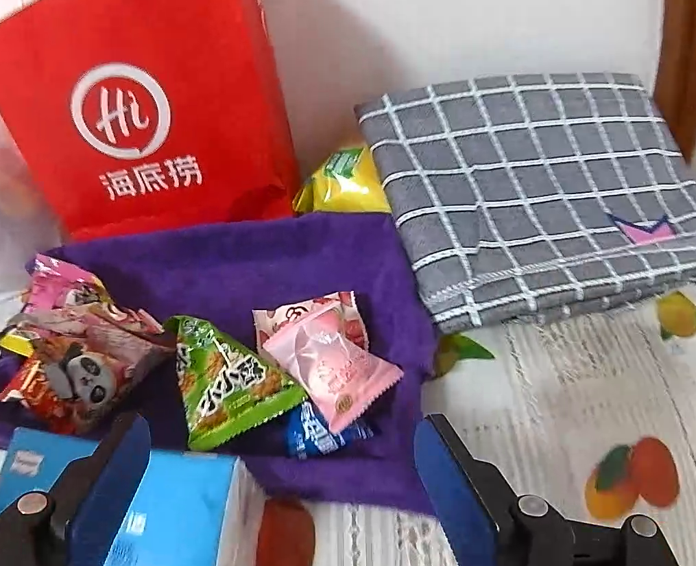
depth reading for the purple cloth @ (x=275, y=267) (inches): 13.6
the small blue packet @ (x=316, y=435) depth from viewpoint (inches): 9.0
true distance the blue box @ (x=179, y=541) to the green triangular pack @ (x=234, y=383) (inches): 3.7
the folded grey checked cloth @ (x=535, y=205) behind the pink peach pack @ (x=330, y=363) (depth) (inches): 3.5
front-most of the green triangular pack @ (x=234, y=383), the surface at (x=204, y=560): surface at (x=204, y=560)
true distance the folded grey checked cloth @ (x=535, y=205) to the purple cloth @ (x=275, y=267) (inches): 8.9
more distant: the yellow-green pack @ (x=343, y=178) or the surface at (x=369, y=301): yellow-green pack @ (x=343, y=178)
